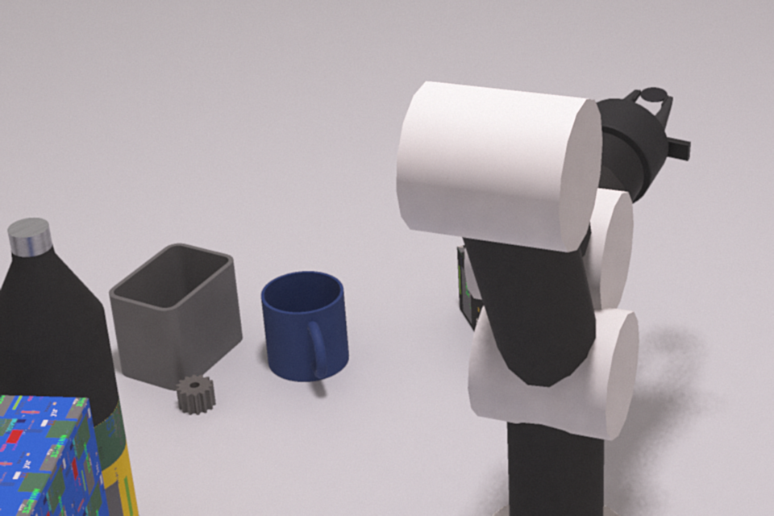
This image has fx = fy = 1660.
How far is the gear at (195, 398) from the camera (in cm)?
161.7
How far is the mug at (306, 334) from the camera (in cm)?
163.0
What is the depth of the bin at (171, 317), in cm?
164.7
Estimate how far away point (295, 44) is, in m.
2.277
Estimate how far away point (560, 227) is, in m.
0.969
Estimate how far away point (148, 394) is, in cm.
155.8
